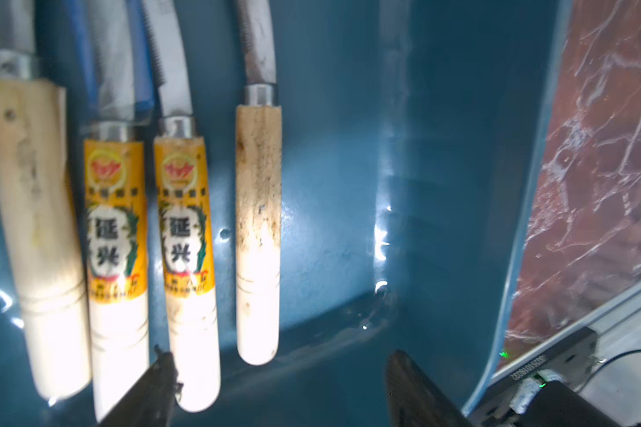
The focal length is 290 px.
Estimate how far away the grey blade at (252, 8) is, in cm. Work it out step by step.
Physical size ≈ 1.3 cm
Edge pixels: (237, 11), (269, 5)
Apparent size = √((269 − 237)² + (11 − 5)²) = 33 px
Depth = focal length × physical size / apparent size = 290 × 1.3 / 33 = 11.4 cm
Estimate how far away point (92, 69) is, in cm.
11.1
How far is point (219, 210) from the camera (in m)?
0.153
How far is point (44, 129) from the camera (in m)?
0.105
